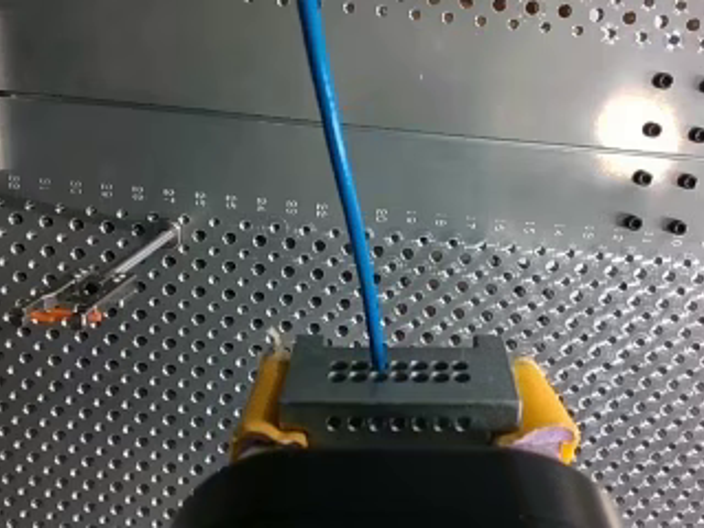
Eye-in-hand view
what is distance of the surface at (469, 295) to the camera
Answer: 0.454 meters
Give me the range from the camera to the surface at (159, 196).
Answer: 0.445 meters
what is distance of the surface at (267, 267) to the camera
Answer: 0.455 meters
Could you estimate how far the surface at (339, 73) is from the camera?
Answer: 0.418 meters
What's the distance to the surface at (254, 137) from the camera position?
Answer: 0.432 meters
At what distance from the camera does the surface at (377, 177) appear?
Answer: 0.435 meters
